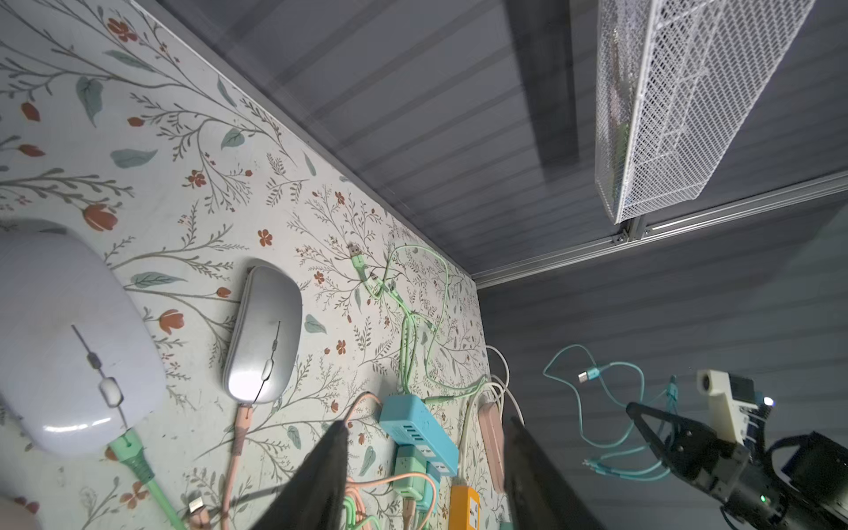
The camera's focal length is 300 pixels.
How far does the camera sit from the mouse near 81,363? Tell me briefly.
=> Approximately 15.4 centimetres.
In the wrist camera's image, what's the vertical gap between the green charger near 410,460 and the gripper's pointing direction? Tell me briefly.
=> Looks like 28.2 centimetres down.
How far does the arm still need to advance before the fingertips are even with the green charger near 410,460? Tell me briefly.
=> 16.4 centimetres from the fingertips.
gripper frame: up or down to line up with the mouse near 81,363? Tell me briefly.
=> It's down in the gripper's frame.
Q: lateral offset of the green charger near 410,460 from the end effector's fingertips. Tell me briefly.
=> 1.6 centimetres to the left, roughly.
